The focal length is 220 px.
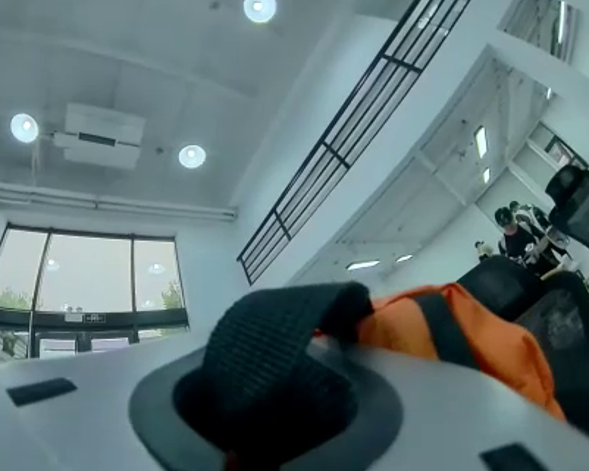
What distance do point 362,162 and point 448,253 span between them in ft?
16.641

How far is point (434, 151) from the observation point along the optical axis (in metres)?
2.717

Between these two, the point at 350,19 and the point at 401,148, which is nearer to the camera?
the point at 401,148

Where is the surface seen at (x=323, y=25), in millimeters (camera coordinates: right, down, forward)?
(620, -3604, 2844)

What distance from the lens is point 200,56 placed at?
10.394ft

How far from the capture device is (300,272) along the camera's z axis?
3416 mm

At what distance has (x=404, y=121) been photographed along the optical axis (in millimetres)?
2111

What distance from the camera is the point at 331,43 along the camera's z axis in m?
3.001

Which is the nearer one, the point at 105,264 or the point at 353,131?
the point at 353,131

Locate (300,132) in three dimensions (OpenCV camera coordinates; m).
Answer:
(0.128, -1.790, 3.597)

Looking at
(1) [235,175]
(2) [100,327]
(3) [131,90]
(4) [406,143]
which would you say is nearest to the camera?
(4) [406,143]

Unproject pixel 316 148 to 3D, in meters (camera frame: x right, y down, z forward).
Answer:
(0.352, -1.307, 3.183)

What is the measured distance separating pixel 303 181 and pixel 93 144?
3.984m

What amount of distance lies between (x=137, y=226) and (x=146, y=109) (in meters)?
2.473

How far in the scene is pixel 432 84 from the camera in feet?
6.014

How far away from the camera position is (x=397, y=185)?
9.889 feet

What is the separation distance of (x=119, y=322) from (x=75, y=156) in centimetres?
326.9

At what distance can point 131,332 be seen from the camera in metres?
2.900

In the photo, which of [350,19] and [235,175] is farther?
[235,175]

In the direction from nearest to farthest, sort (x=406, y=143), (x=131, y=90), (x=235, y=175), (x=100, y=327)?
(x=406, y=143), (x=100, y=327), (x=131, y=90), (x=235, y=175)

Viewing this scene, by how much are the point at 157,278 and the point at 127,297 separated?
0.701m

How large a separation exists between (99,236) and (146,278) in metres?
1.354

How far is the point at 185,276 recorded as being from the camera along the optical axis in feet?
12.887
